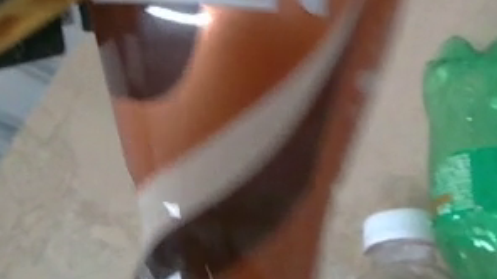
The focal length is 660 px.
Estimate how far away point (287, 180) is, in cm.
10.9
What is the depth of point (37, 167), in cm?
60.6
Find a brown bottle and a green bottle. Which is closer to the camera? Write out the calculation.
Brown bottle: at (242, 42), depth ≈ 10.3 cm
Green bottle: at (481, 93), depth ≈ 33.3 cm
Compare the depths: 10.3 < 33.3
Closer to the camera: brown bottle
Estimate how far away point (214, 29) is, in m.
0.103
